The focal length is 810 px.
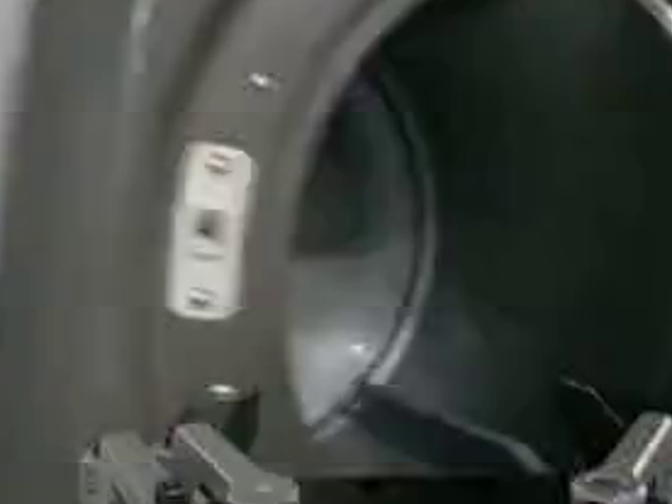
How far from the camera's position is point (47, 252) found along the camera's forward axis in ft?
1.175

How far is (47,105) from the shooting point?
1.181 feet

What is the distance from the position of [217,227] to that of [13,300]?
0.094 m

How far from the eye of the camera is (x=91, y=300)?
1.168 ft

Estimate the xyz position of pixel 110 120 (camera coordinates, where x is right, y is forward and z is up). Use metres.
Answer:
(-0.098, 0.355, 0.058)

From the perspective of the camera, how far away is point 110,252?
0.357m

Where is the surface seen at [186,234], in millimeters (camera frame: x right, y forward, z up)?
(-68, 375, 8)

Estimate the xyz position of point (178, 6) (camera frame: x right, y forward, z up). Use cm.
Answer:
(-7.1, 36.4, 11.1)

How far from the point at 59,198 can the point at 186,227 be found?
5.6 centimetres

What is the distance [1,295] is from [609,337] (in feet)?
1.540

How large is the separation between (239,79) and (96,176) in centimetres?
8.2

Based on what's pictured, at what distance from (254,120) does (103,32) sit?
0.078m

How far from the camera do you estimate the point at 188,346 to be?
0.377m

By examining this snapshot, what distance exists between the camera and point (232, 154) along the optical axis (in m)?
0.383

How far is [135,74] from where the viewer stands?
0.356 metres

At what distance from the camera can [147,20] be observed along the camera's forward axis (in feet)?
1.175

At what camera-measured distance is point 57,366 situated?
0.358 m
